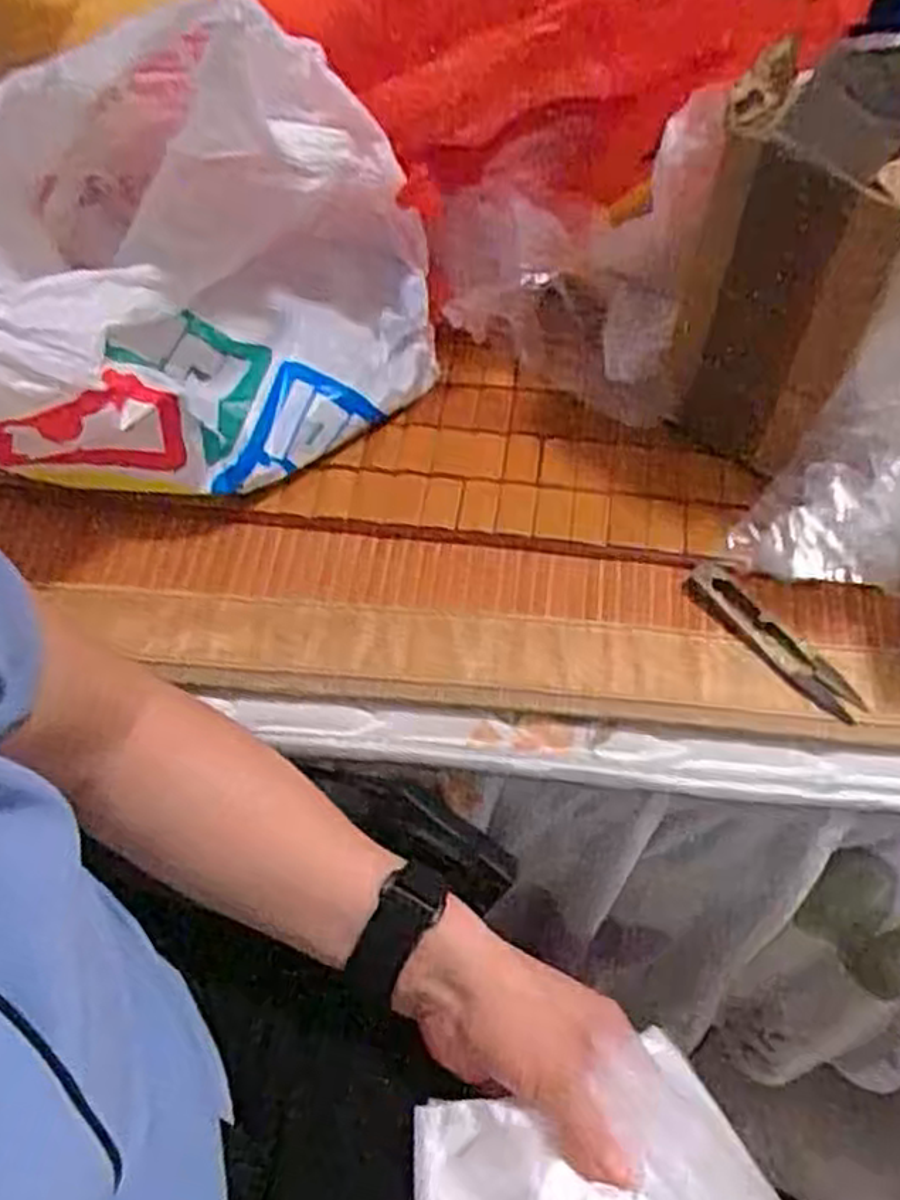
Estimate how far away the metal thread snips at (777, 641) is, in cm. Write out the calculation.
Edge pixels: (694, 567), (860, 723)
True span ~ 10.7 cm
Span in pixels = sqrt((860 - 694)**2 + (723 - 567)**2) = 228 px
Focal length ~ 990 px
Depth = focal length * true span / span in pixels = 990 * 10.7 / 228 = 46.5 cm
